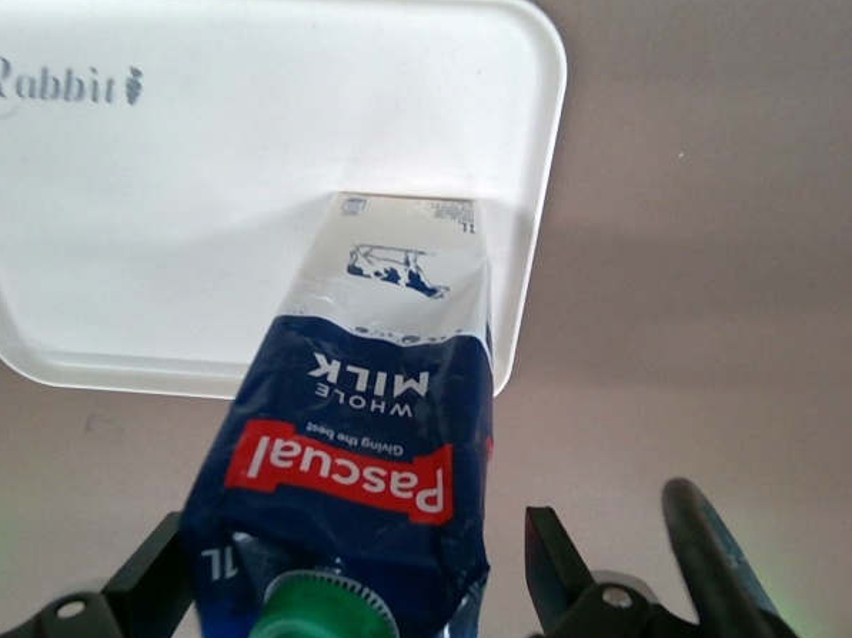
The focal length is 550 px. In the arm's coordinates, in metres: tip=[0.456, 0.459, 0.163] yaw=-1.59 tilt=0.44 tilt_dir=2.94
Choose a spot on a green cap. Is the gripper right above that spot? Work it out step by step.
Green cap: pixel (317, 614)
Spot straight below the gripper: (400, 273)
Error right in the picture ≈ -0.002 m
Error up in the picture ≈ 0.029 m, ignoring height (the point only appears below the landing spot because of the viewpoint)
Picture right, in the arm's axes = (cos(yaw), sin(yaw)) = (cos(-1.59), sin(-1.59)) = (-0.019, -1.000)
Picture up, in the arm's axes = (-sin(yaw), cos(yaw)) = (1.000, -0.019)
Move = error right × picture right + error up × picture up = -0.002 × (-0.019, -1.000) + 0.029 × (1.000, -0.019) = (0.029, 0.001) m
New position = tip + move = (0.456, 0.459) + (0.029, 0.001) = (0.485, 0.460) m
Length of the move = √(0.029² + 0.001²) = 0.029 m
Lined up (within 0.02 m)? 0.029 ≥ 0.02, so no
